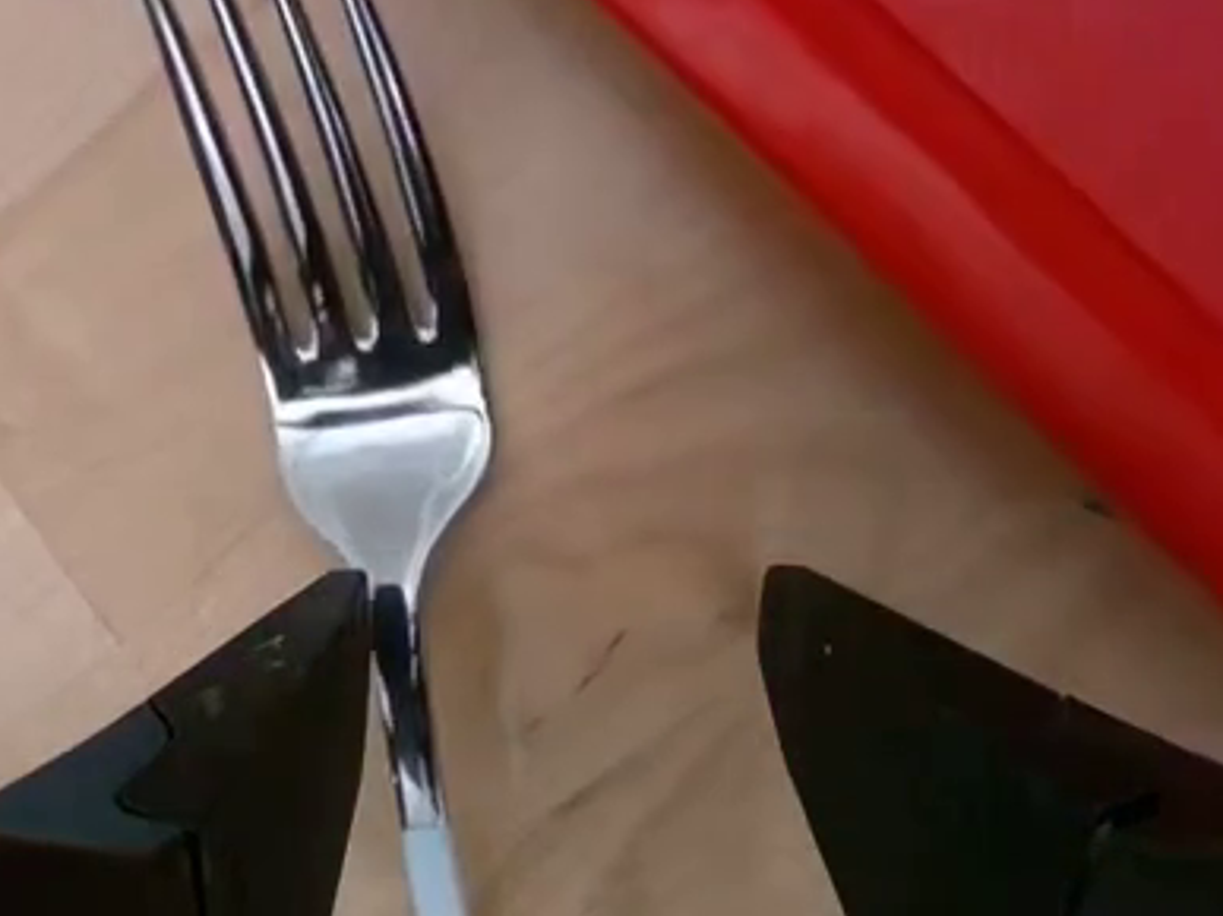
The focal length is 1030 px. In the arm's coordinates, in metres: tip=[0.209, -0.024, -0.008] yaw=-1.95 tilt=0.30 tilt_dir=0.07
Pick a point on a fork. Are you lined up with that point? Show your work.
Fork: pixel (371, 374)
Going straight down, the gripper lands at: (561, 599)
Gap right in the image ≈ -0.022 m
Gap up in the image ≈ 0.027 m
Image right, in the arm's axes = (cos(yaw), sin(yaw)) = (cos(-1.95), sin(-1.95)) = (-0.370, -0.929)
Image up, in the arm's axes = (-sin(yaw), cos(yaw)) = (0.929, -0.370)
Move = gap right × image right + gap up × image up = -0.022 × (-0.370, -0.929) + 0.027 × (0.929, -0.370) = (0.033, 0.010) m
New position = tip + move = (0.209, -0.024) + (0.033, 0.010) = (0.242, -0.014) m
Distance to move = √(0.033² + 0.010²) = 0.034 m
Lined up (within 0.02 m)? 0.034 ≥ 0.02, so no
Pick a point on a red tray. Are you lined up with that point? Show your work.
Red tray: pixel (1095, 74)
Going straight down, the gripper lands at: (561, 599)
Gap right in the image ≈ 0.056 m
Gap up in the image ≈ 0.058 m
Image right, in the arm's axes = (cos(yaw), sin(yaw)) = (cos(-1.95), sin(-1.95)) = (-0.370, -0.929)
Image up, in the arm's axes = (-sin(yaw), cos(yaw)) = (0.929, -0.370)
Move = gap right × image right + gap up × image up = 0.056 × (-0.370, -0.929) + 0.058 × (0.929, -0.370) = (0.033, -0.073) m
New position = tip + move = (0.209, -0.024) + (0.033, -0.073) = (0.242, -0.097) m
Distance to move = √(0.033² + (-0.073)²) = 0.080 m
Lined up (within 0.02 m)? 0.080 ≥ 0.02, so no
